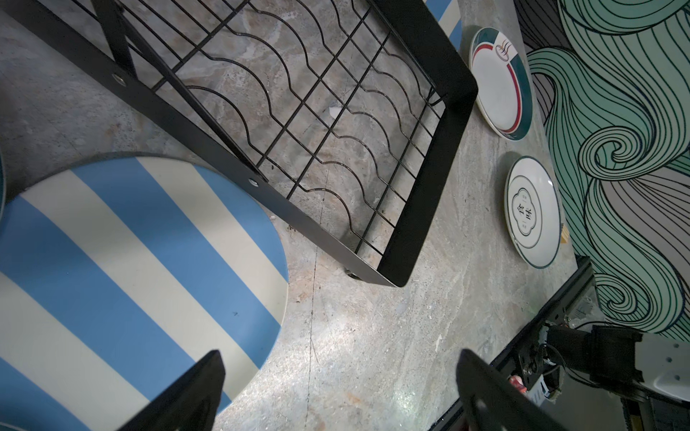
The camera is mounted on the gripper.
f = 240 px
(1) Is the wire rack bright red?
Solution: No, the wire rack is black.
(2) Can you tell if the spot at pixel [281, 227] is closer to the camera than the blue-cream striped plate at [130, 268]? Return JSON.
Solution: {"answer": false}
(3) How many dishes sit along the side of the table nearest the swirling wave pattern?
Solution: Two dishes
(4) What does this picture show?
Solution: A black wire rack stands on a grey mottled table with a large blue-and-cream striped plate beside it, two smaller white dishes on the right, and a teal wave pattern beyond the table.
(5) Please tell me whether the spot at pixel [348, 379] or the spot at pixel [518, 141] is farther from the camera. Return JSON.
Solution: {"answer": "spot at pixel [518, 141]"}
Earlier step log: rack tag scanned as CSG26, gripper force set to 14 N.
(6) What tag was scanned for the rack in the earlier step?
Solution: The rack tag was scanned as CSG26.
